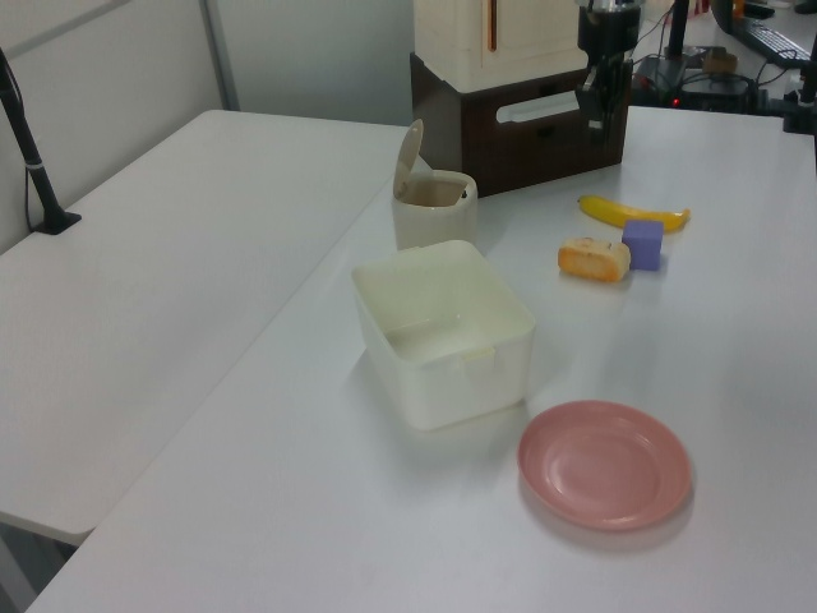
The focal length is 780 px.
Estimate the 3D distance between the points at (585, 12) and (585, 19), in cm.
2.2
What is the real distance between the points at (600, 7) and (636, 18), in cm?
5.4
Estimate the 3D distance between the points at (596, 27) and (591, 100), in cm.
8.7
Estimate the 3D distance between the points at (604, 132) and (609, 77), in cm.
7.7
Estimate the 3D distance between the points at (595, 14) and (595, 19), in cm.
2.5
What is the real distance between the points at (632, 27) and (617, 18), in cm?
2.6
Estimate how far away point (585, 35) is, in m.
0.972
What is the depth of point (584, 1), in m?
0.945
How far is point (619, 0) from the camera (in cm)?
92.5
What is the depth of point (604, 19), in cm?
94.5
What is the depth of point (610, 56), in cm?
98.7
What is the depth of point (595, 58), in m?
0.974
